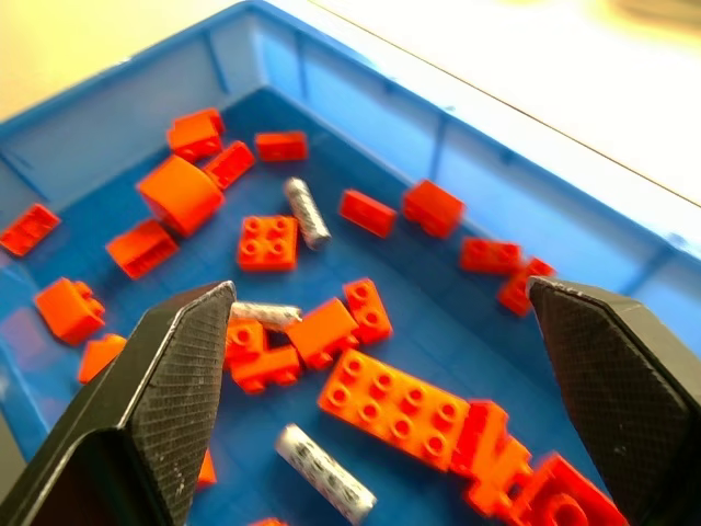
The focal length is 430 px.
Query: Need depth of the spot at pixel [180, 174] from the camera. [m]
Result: Maybe 0.246 m.
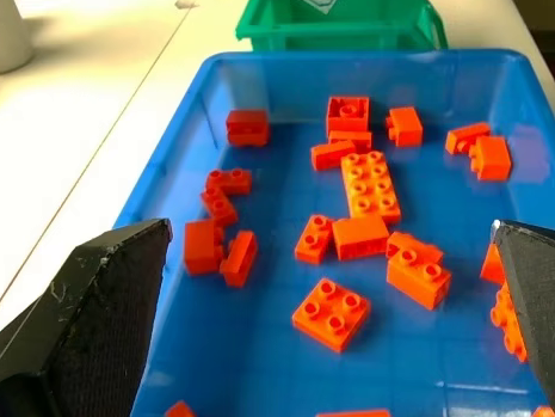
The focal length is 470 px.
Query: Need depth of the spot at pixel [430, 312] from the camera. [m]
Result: Maybe 0.241 m.
